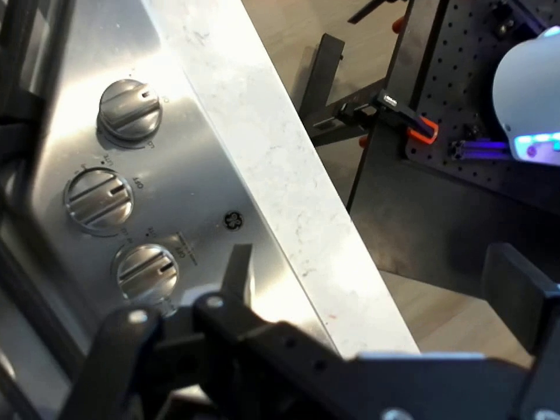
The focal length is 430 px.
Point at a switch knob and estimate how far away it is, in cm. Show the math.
Location: (98, 191)
Opposite edges: (74, 178), (124, 221)
Size in pixels = √((124 − 74)² + (221 − 178)²) = 66 px
Physical size ≈ 4.3 cm
Depth = focal length × physical size / size in pixels = 430 × 4.3 / 66 = 28.0 cm
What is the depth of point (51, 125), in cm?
30.3
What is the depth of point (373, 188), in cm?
56.5
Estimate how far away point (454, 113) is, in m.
0.573
